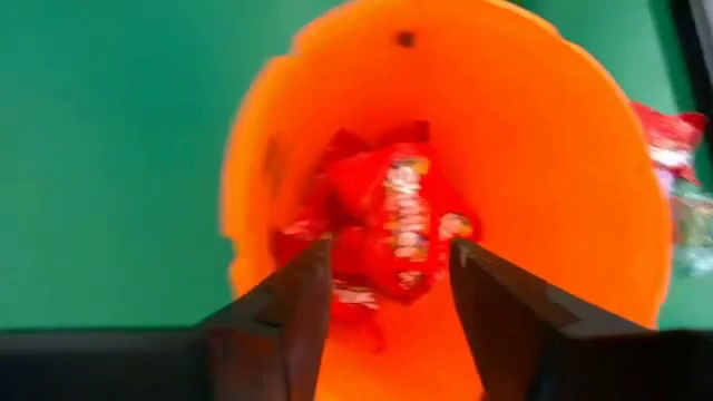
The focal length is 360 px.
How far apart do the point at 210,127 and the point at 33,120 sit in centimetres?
10.2

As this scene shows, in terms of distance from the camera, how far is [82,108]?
22.7 cm

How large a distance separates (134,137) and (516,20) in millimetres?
227

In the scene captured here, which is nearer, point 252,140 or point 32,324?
point 252,140

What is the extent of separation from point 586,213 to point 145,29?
0.946ft

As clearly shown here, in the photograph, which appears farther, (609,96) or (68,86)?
(68,86)

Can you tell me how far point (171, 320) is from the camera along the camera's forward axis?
224 mm

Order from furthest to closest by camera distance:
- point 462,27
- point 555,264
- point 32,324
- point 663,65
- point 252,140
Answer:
point 663,65 → point 32,324 → point 555,264 → point 462,27 → point 252,140

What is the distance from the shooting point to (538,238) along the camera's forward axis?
0.192 m

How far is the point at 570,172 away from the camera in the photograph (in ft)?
0.582

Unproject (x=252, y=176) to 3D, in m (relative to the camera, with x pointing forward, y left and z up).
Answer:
(0.127, 0.036, 0.008)

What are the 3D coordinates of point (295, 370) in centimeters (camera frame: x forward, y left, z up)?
(6.7, 1.1, -3.2)

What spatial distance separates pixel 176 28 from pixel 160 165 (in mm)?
96

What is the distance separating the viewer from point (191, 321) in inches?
8.92

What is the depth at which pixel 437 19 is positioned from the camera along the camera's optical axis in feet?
0.490

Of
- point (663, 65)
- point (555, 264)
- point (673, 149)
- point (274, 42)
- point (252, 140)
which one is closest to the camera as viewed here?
point (252, 140)

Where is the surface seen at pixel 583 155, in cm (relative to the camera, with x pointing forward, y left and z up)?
(17.1, -10.9, 2.2)

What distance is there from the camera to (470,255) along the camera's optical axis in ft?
0.299

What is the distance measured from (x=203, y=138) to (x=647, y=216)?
24.8 cm

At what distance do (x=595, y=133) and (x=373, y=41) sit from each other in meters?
0.109

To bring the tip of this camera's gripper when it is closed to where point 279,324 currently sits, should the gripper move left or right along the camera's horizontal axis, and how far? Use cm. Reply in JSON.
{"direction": "left", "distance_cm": 2.3}

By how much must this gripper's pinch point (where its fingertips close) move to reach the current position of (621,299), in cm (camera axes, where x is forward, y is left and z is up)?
(4.3, -10.2, -2.3)

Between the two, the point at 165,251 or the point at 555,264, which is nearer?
the point at 555,264

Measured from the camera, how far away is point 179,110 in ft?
0.787

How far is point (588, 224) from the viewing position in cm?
17.2

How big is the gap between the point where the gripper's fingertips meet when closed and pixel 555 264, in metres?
0.117

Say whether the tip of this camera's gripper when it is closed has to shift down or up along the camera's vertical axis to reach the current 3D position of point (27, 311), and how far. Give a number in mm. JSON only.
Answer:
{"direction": "down", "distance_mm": 46}
